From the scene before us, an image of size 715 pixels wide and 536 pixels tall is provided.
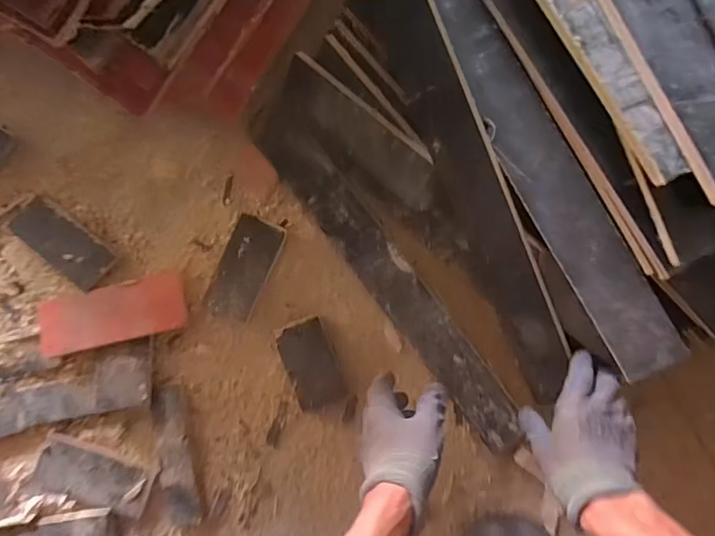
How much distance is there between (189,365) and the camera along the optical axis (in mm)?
625

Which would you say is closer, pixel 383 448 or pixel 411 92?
pixel 383 448

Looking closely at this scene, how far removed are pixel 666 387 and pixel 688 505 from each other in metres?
0.156

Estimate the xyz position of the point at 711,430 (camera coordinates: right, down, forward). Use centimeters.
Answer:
(45.8, 21.1, 58.0)

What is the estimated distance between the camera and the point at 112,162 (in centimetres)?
65.0

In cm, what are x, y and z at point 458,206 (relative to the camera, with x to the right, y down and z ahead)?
(11.2, -6.6, 51.7)

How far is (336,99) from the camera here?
567 millimetres

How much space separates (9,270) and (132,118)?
249 mm

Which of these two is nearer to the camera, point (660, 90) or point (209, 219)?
point (660, 90)

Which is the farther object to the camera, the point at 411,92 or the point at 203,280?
the point at 203,280

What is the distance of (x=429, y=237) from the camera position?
59.8 cm

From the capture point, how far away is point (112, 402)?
60.7 cm

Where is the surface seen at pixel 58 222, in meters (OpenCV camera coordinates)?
(-0.370, -0.056, 0.633)

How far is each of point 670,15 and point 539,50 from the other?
10.8 centimetres

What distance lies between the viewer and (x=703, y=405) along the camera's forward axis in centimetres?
57.9

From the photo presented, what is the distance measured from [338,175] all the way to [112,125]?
295 mm

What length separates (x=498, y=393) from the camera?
0.585 meters

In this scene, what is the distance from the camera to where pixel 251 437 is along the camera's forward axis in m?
0.624

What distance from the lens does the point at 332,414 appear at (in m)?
0.619

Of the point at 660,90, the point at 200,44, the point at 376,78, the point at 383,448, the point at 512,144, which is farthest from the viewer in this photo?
the point at 200,44

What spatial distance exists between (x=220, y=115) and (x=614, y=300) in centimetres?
51.5

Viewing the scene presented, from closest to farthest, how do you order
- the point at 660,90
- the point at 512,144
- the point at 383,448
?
the point at 660,90 < the point at 383,448 < the point at 512,144

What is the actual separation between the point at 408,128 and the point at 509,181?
12.5 centimetres
